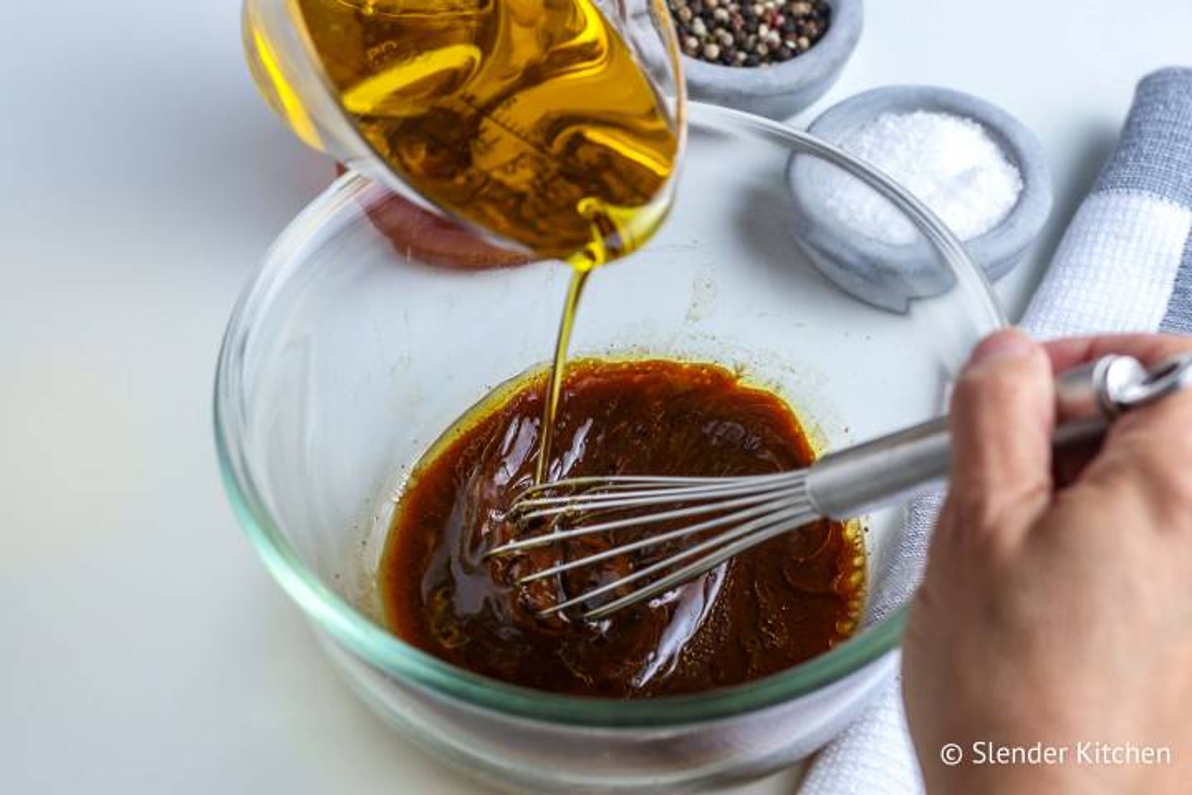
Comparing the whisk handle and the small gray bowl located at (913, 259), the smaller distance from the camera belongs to the whisk handle.
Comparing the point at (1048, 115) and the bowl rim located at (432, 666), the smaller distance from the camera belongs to the bowl rim located at (432, 666).
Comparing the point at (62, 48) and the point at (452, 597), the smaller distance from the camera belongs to the point at (452, 597).
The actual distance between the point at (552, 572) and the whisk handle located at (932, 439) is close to 14.7 centimeters.
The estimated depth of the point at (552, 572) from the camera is 61.4 centimeters.
